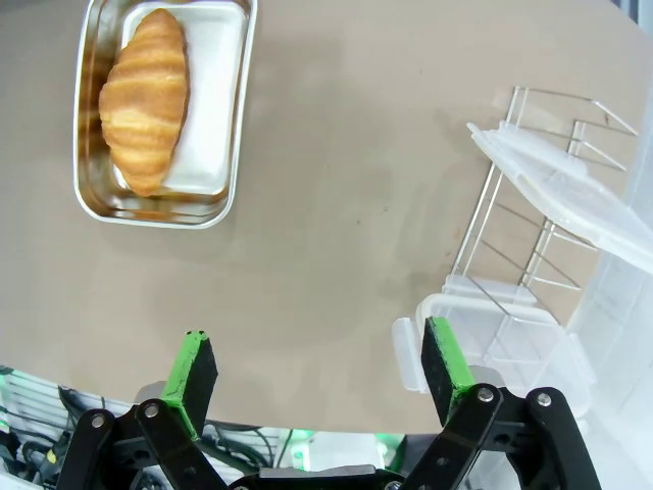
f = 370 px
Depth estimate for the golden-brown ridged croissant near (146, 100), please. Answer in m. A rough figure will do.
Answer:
Maybe 0.22 m.
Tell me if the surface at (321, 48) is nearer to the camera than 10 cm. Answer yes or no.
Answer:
no
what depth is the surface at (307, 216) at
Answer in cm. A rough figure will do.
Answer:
Roughly 31 cm from the viewpoint.
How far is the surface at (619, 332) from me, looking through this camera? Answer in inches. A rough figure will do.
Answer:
That's 39 in.
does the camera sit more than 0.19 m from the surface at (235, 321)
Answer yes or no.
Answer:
yes
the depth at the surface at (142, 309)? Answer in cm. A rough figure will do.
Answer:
That's 33 cm.
